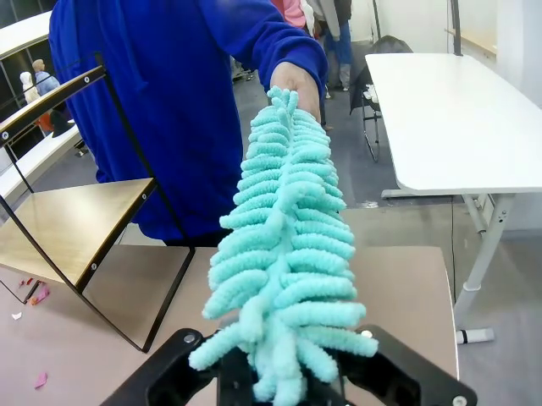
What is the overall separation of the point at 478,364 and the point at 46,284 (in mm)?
1414

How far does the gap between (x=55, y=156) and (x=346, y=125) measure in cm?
223.2

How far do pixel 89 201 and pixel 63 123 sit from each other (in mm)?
2019

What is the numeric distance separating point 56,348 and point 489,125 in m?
1.099

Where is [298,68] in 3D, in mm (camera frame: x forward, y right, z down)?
(370, 35, -187)

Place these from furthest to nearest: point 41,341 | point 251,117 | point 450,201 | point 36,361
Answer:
point 251,117, point 450,201, point 41,341, point 36,361

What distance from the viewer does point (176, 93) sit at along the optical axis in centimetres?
55.0

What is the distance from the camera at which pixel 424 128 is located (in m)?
0.684

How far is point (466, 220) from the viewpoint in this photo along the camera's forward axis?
1437 mm

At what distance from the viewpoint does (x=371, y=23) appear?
310.0 cm

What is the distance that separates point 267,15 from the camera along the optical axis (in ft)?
1.464

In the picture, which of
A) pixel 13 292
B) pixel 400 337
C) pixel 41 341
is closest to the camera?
pixel 400 337

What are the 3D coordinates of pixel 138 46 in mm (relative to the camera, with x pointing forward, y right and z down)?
(480, -251, -311)

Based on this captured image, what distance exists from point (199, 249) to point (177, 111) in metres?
0.280

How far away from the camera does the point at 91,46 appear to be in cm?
47.9

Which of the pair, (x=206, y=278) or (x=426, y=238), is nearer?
(x=206, y=278)

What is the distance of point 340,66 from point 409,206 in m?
2.085

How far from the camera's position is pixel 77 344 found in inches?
16.13

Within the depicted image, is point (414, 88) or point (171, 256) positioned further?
point (414, 88)

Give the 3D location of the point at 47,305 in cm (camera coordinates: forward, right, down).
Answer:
(49.3, -46.8, 19.9)

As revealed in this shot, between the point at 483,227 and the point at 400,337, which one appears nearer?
the point at 400,337

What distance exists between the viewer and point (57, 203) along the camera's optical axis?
45.6 cm

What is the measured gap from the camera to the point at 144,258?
54.5 cm
